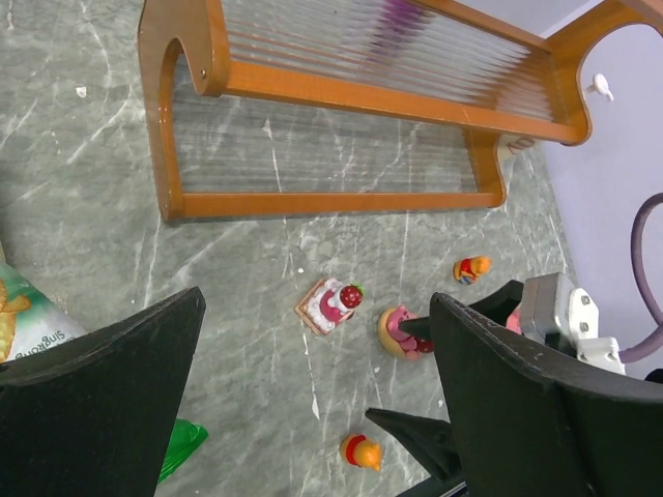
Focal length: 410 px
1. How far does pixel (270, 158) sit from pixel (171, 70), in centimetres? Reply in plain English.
Close to 13.8cm.
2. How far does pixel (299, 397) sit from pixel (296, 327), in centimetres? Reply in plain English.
Close to 6.8cm.
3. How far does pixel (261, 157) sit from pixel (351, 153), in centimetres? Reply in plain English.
Close to 12.6cm.
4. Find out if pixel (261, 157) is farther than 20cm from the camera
yep
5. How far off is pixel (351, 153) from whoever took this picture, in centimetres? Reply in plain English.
Somewhere near 50.8cm.
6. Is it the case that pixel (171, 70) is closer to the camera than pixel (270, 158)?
yep
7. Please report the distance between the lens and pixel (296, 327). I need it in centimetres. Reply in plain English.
It's 41.4cm away.
